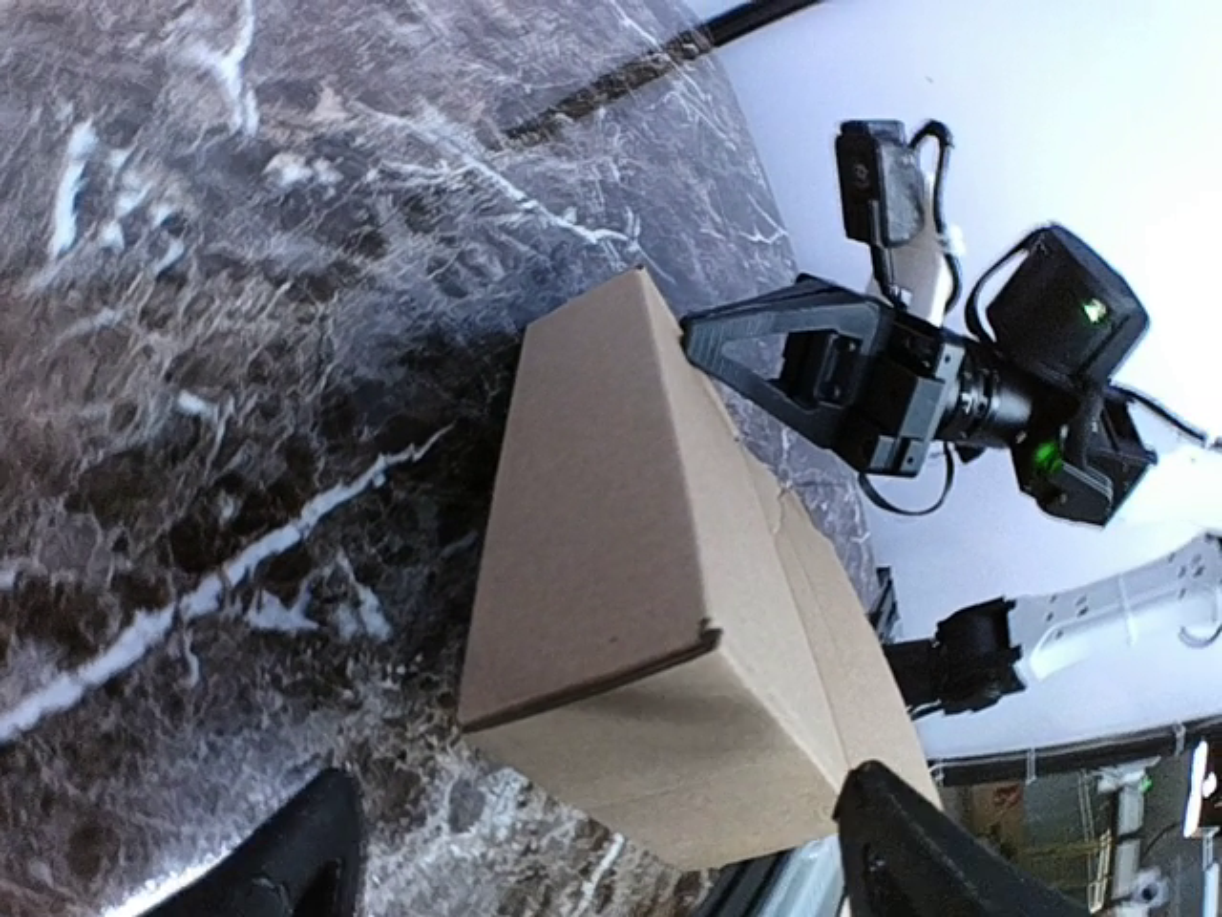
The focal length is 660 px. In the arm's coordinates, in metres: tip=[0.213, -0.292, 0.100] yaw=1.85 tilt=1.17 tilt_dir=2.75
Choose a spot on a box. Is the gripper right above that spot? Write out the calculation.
Box: at (676, 667)
Where the gripper would land: (306, 761)
Error right in the picture ~ 0.010 m
Error up in the picture ~ 0.023 m
Picture right, in the arm's axes = (cos(yaw), sin(yaw)) = (cos(1.85), sin(1.85)) = (-0.276, 0.961)
Picture up, in the arm's axes = (-sin(yaw), cos(yaw)) = (-0.961, -0.276)
Move = error right * picture right + error up * picture up = 0.010 * (-0.276, 0.961) + 0.023 * (-0.961, -0.276) = (-0.025, 0.003) m
New position = tip + move = (0.213, -0.292) + (-0.025, 0.003) = (0.188, -0.289) m
Length of the move = sqrt((-0.025)**2 + 0.003**2) = 0.025 m
Lined up (within 0.02 m)? 0.025 >= 0.02, so no
